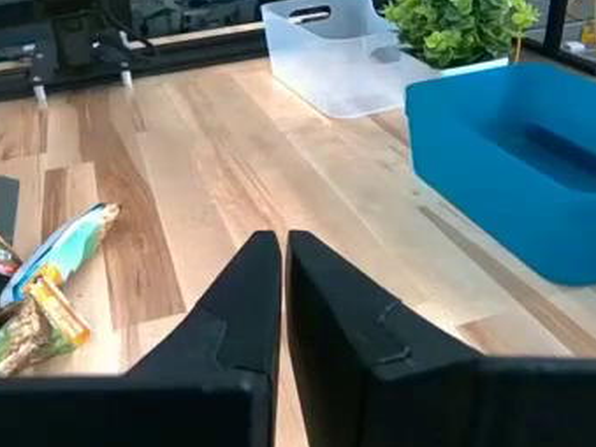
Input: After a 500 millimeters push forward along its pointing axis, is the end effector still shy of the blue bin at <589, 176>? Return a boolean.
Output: false
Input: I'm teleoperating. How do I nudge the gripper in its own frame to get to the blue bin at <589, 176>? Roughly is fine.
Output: 256 millimeters to the right, 104 millimeters down, 287 millimeters forward
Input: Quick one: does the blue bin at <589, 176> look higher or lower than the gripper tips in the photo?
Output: higher
